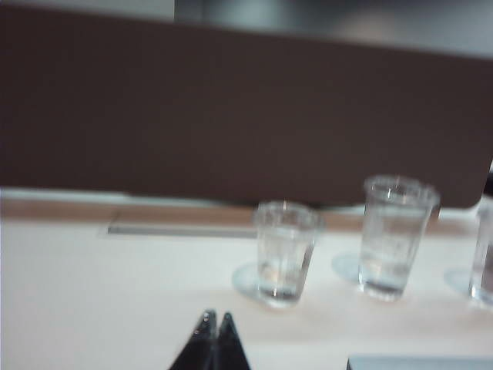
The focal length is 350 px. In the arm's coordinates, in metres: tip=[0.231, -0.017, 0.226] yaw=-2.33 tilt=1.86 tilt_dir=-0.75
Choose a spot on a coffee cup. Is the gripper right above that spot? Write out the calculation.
Coffee cup: pixel (284, 250)
Where the gripper would land: below the picture
Offset right in the picture ≈ 0.057 m
Offset up in the picture ≈ 0.325 m
Picture right, in the arm's axes = (cos(yaw), sin(yaw)) = (cos(-2.33), sin(-2.33)) = (-0.688, -0.725)
Picture up, in the arm's axes = (-sin(yaw), cos(yaw)) = (0.725, -0.688)
Move = offset right · picture right + offset up · picture up = 0.057 · (-0.688, -0.725) + 0.325 · (0.725, -0.688) = (0.196, -0.265) m
Goal = tip + move = (0.231, -0.017) + (0.196, -0.265) = (0.427, -0.282) m
Length of the move = √(0.196² + (-0.265)²) = 0.330 m
Lined up (within 0.02 m)? 0.330 ≥ 0.02, so no
